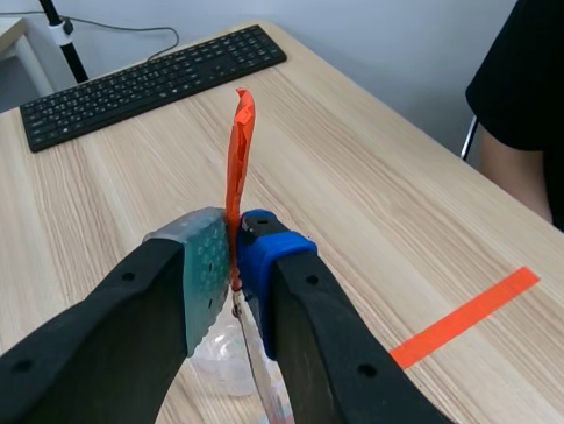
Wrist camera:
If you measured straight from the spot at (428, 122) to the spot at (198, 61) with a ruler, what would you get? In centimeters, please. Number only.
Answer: 48.7
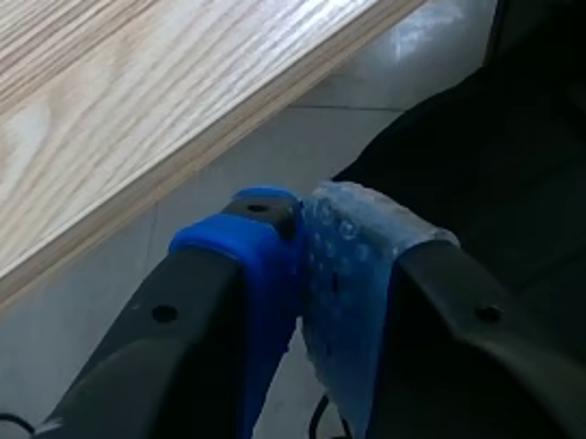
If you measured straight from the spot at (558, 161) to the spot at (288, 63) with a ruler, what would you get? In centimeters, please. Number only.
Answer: 25.2
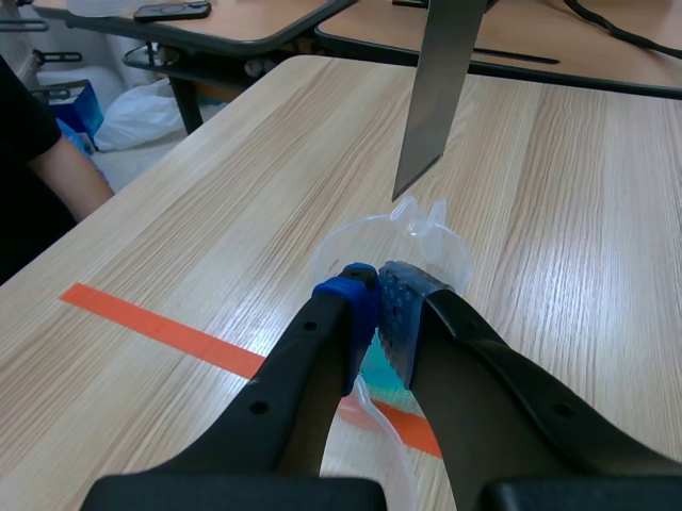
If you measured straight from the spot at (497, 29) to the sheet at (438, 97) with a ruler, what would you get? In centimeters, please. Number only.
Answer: 71.3
